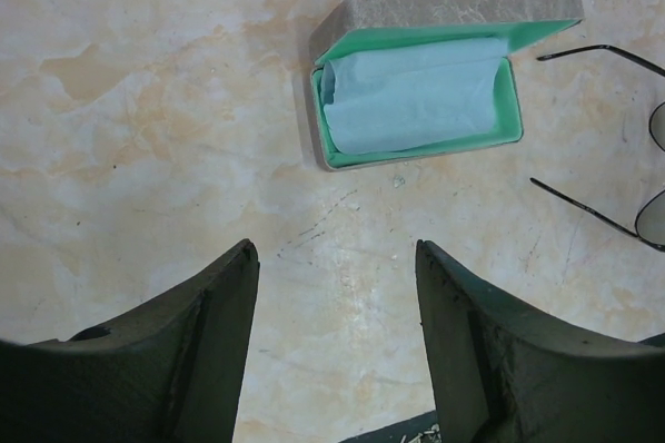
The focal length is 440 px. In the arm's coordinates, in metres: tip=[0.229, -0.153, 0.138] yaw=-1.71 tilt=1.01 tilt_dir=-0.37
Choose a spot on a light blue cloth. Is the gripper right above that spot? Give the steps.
Light blue cloth: pixel (404, 98)
Going straight down, the gripper lands at: (269, 247)
Error right in the image ≈ 0.090 m
Error up in the image ≈ 0.101 m
Image right, in the arm's axes = (cos(yaw), sin(yaw)) = (cos(-1.71), sin(-1.71)) = (-0.139, -0.990)
Image up, in the arm's axes = (-sin(yaw), cos(yaw)) = (0.990, -0.139)
Move = error right × image right + error up × image up = 0.090 × (-0.139, -0.990) + 0.101 × (0.990, -0.139) = (0.087, -0.103) m
Target = tip + move = (0.229, -0.153) + (0.087, -0.103) = (0.316, -0.256) m
Distance to move = √(0.087² + (-0.103)²) = 0.135 m
Lined up (within 0.02 m)? 0.135 ≥ 0.02, so no
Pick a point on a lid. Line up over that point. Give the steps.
Lid: pixel (367, 22)
Going straight down, the gripper lands at: (269, 247)
Error right in the image ≈ 0.029 m
Error up in the image ≈ 0.107 m
Image right, in the arm's axes = (cos(yaw), sin(yaw)) = (cos(-1.71), sin(-1.71)) = (-0.139, -0.990)
Image up, in the arm's axes = (-sin(yaw), cos(yaw)) = (0.990, -0.139)
Move = error right × image right + error up × image up = 0.029 × (-0.139, -0.990) + 0.107 × (0.990, -0.139) = (0.102, -0.044) m
Target = tip + move = (0.229, -0.153) + (0.102, -0.044) = (0.331, -0.197) m
Distance to move = √(0.102² + (-0.044)²) = 0.111 m
Already lined up (within 0.02 m)? 0.111 ≥ 0.02, so no
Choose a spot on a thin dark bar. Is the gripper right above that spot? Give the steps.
Thin dark bar: pixel (624, 53)
Going straight down, the gripper lands at: (269, 247)
Error right in the image ≈ 0.318 m
Error up in the image ≈ 0.171 m
Image right, in the arm's axes = (cos(yaw), sin(yaw)) = (cos(-1.71), sin(-1.71)) = (-0.139, -0.990)
Image up, in the arm's axes = (-sin(yaw), cos(yaw)) = (0.990, -0.139)
Move = error right × image right + error up × image up = 0.318 × (-0.139, -0.990) + 0.171 × (0.990, -0.139) = (0.125, -0.339) m
Target = tip + move = (0.229, -0.153) + (0.125, -0.339) = (0.354, -0.492) m
Distance to move = √(0.125² + (-0.339)²) = 0.361 m
Lined up (within 0.02 m)? 0.361 ≥ 0.02, so no
